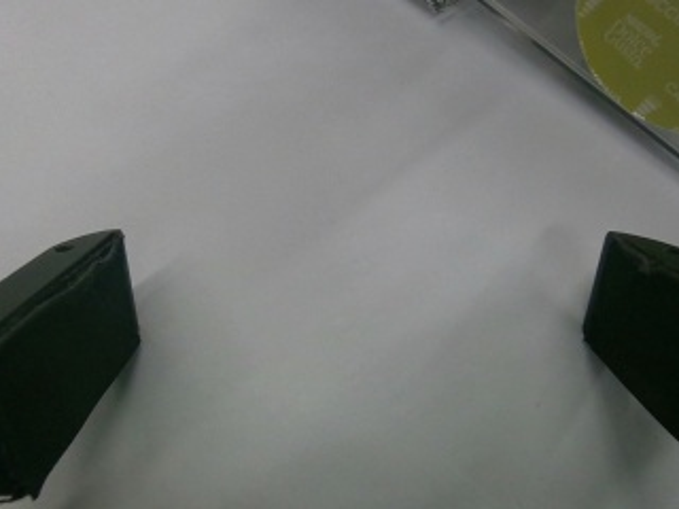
estimated 3D distance, the point at (438, 287) to the point at (374, 276) = 1.4 centimeters
estimated 3D distance, the point at (291, 272) to the point at (629, 474) = 7.4 centimeters
estimated 3D distance, the point at (425, 395) to the point at (143, 414) = 5.6 centimeters
the point at (291, 272) depth = 10.2 centimeters
